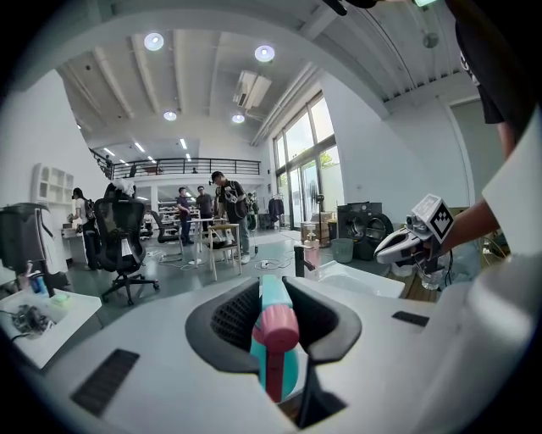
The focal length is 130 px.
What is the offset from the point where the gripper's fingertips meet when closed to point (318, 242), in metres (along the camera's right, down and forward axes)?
(0.214, 0.078, 0.466)

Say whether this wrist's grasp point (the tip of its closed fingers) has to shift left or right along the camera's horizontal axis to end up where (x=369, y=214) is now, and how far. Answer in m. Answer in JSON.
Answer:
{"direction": "right", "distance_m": 1.443}

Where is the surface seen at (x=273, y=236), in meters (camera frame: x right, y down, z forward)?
(0.080, 0.710, 4.260)

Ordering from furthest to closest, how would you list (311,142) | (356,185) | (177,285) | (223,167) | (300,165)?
1. (223,167)
2. (300,165)
3. (311,142)
4. (356,185)
5. (177,285)

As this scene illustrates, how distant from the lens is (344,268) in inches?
24.99

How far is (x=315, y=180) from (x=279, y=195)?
2.112 m

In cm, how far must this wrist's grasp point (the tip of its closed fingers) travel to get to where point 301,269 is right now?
48.1

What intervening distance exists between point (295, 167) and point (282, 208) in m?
1.878

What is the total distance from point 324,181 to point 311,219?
1.288m

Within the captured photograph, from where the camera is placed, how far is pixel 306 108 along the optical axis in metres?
3.894

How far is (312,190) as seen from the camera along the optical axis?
4.248 meters

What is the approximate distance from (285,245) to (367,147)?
2.867 m

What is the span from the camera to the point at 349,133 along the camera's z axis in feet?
7.926

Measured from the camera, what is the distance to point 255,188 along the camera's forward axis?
6932 mm

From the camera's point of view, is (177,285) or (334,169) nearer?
(177,285)

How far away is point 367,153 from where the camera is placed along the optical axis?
215.6 cm

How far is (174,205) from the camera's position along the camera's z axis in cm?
535.5

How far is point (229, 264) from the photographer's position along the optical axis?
1990mm

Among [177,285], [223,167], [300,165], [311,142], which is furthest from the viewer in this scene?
[223,167]

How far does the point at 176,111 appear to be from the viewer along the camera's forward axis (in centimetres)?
443.2

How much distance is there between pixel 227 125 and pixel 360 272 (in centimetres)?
808.2

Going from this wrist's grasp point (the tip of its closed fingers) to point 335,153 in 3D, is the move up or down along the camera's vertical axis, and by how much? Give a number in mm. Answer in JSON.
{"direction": "up", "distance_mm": 1831}

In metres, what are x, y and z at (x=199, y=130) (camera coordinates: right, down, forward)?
(-3.698, -4.366, 5.470)

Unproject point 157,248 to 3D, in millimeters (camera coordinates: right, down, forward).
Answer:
(-3147, 948, 2847)

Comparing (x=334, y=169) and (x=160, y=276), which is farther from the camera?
(x=334, y=169)

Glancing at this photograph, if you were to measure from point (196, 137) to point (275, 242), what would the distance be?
6474 millimetres

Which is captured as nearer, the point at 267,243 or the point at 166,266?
the point at 166,266
